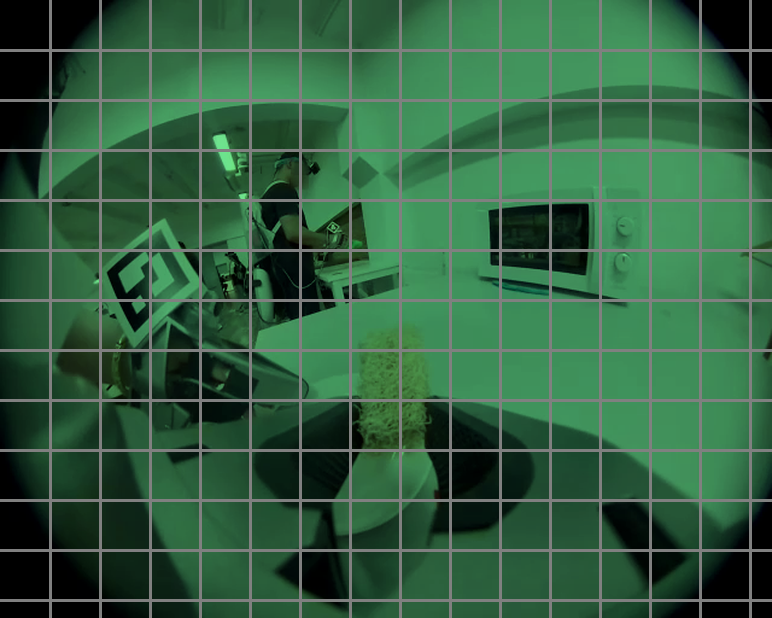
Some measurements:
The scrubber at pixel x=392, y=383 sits 0.100 meters from the camera.
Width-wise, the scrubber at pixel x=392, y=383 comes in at 0.041 meters.
